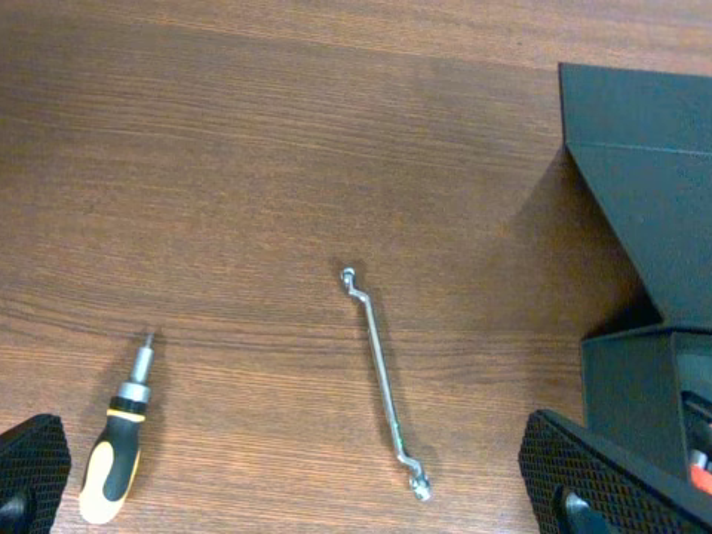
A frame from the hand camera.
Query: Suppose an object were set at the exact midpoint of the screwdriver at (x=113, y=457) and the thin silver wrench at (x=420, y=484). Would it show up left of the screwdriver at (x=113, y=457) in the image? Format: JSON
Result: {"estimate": "no"}
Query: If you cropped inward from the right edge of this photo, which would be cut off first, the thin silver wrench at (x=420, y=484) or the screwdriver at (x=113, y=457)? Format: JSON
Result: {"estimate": "the thin silver wrench"}
